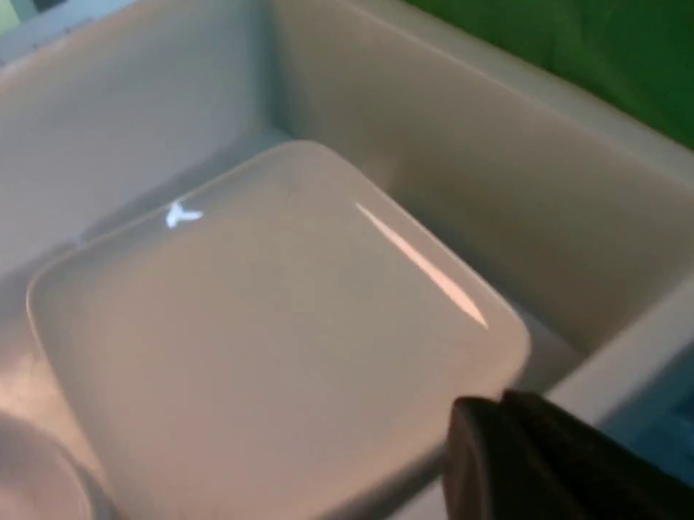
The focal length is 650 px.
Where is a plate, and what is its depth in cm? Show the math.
Pixel: (261, 331)
Edges: (91, 443), (450, 252)
Apparent size = √((450 - 91)² + (443 - 252)²) = 407 px
True size ≈ 23.0 cm
Depth = focal length × true size / apparent size = 650 × 23.0 / 407 = 36.7 cm
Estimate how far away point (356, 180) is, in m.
0.431
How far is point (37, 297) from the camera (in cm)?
40.7
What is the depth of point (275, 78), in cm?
52.0
